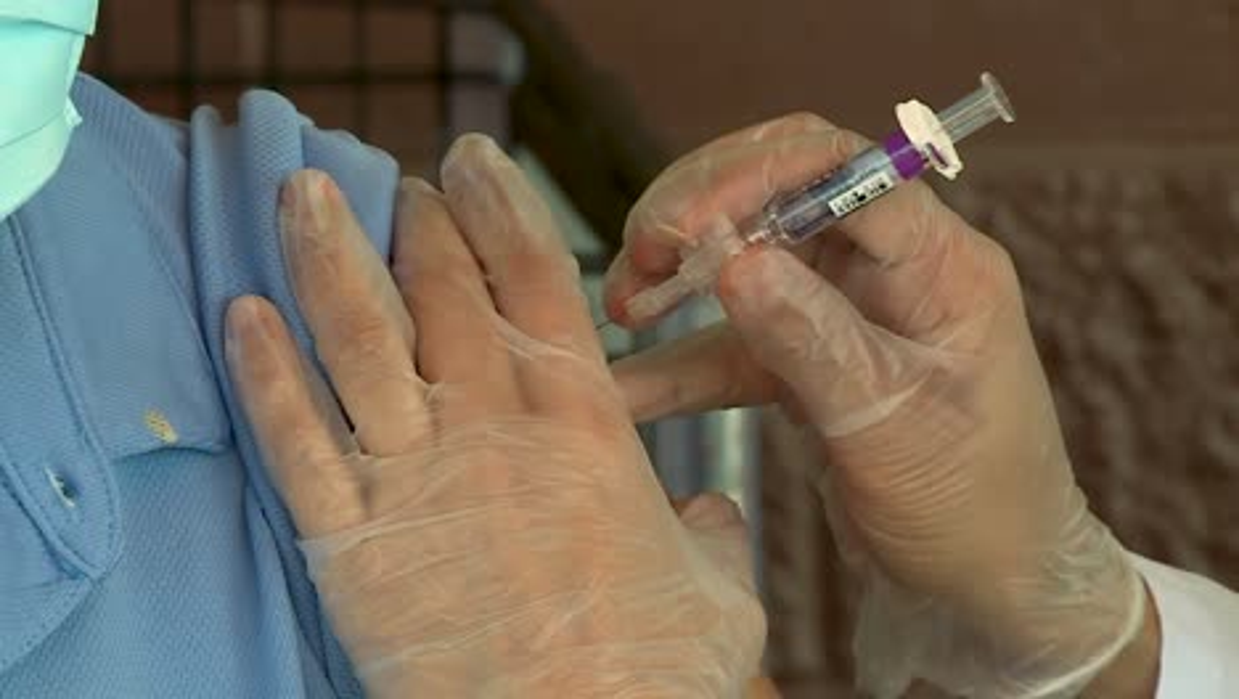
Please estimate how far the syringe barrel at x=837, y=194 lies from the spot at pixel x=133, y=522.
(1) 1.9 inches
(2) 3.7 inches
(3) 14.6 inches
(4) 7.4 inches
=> 4
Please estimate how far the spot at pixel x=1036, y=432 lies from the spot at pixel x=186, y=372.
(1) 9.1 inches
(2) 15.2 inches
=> 1
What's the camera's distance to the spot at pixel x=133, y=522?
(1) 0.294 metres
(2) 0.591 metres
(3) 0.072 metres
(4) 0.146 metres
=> 2
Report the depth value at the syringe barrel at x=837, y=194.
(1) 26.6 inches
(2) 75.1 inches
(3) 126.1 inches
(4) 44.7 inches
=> 1
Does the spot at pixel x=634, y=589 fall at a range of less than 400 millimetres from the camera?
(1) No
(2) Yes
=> 1
